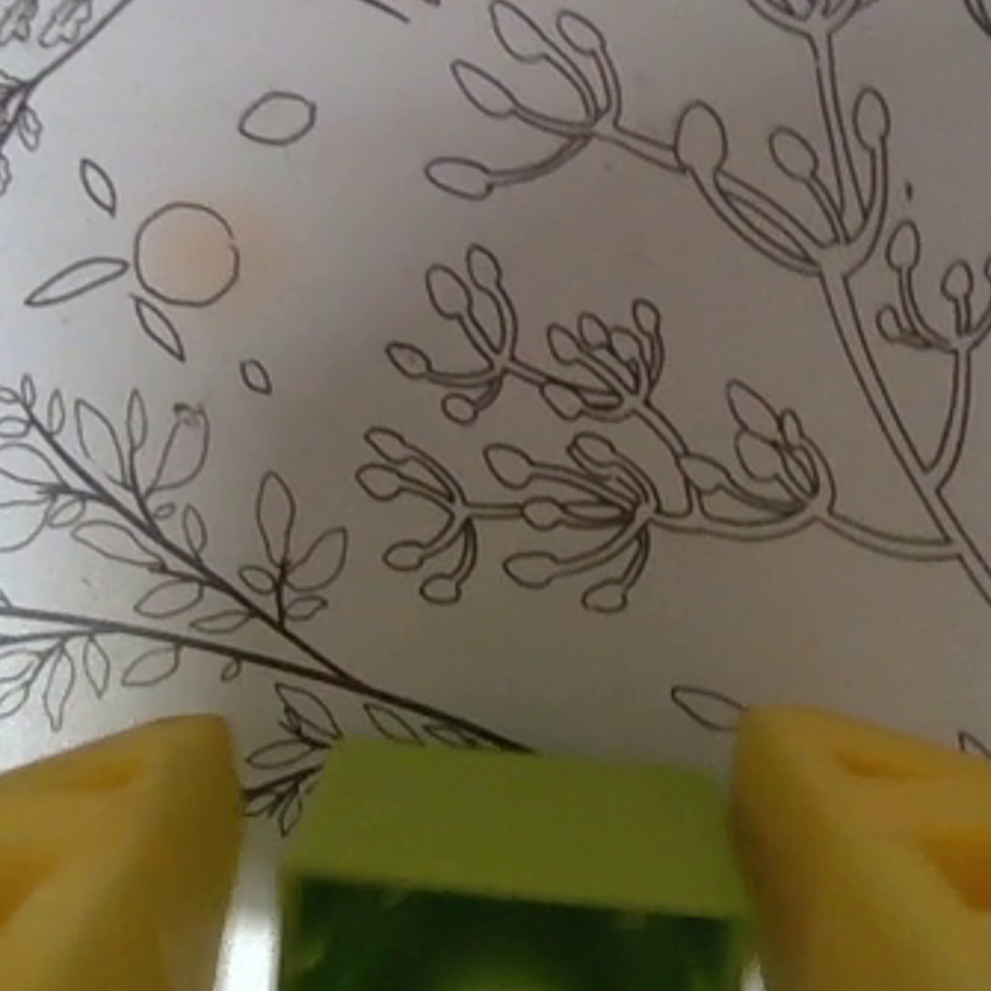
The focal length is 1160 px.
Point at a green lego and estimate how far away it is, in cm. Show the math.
Position in the image: (468, 888)
Edge pixels: (282, 887), (741, 887)
Size in pixels = 741 − 282 = 459 px
Real size ≈ 3.2 cm
Distance = focal length × real size ÷ size in pixels = 1160 × 3.2 ÷ 459 = 8.1 cm
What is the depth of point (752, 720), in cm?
8.9
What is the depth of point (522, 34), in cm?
9.4
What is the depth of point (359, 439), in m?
0.098
